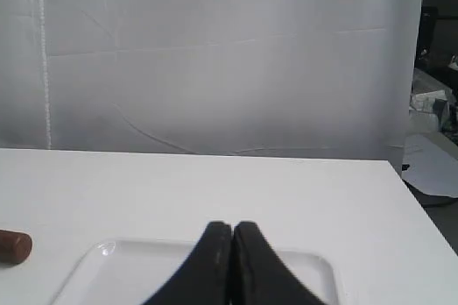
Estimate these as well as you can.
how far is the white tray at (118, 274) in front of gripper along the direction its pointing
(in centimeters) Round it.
27
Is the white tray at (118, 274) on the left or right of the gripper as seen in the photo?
left
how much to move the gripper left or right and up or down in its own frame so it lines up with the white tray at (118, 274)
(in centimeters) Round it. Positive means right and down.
-11, 19
